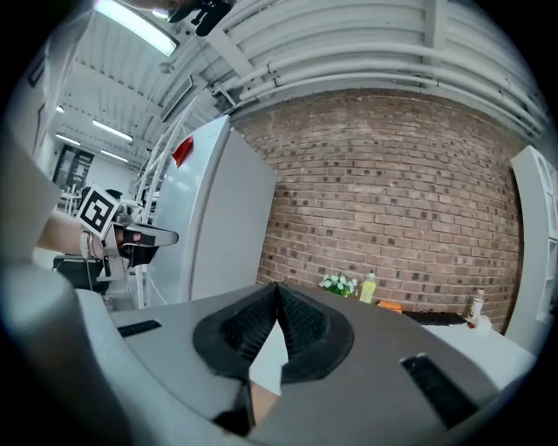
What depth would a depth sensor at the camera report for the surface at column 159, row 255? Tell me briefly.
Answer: Looks like 19.8 inches.
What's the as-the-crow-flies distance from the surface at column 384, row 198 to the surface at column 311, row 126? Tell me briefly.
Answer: Best guess: 31.9 inches.
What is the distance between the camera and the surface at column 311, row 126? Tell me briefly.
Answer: Around 37.7 inches.
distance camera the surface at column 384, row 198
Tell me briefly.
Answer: Maybe 25.3 inches.
